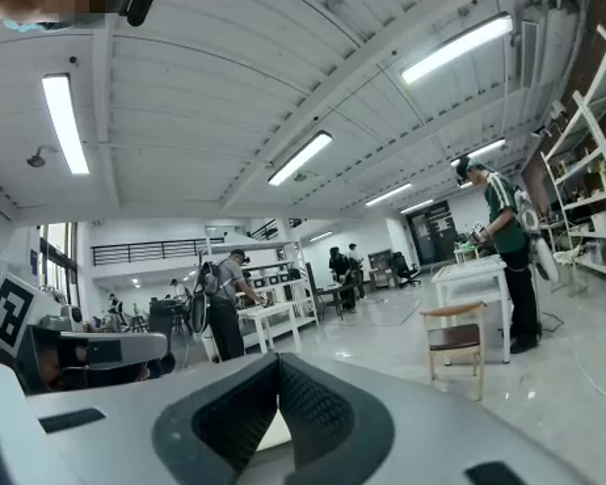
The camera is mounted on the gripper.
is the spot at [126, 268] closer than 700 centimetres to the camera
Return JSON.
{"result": true}
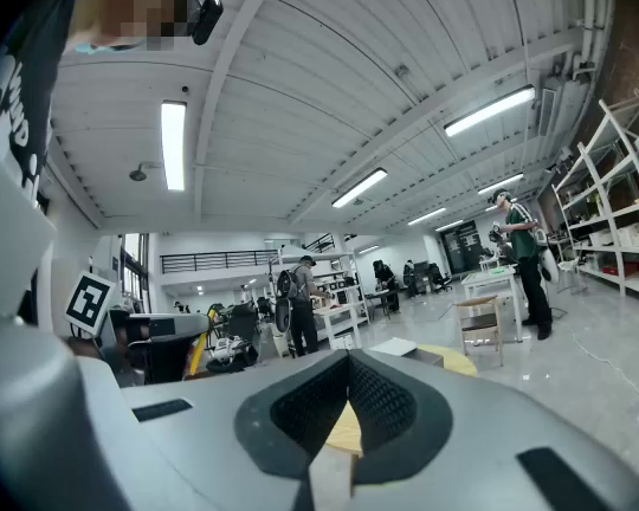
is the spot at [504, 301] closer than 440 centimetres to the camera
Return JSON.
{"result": true}
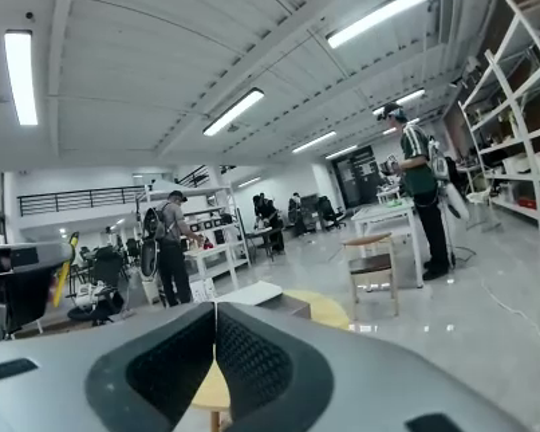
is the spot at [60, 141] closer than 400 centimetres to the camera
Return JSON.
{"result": true}
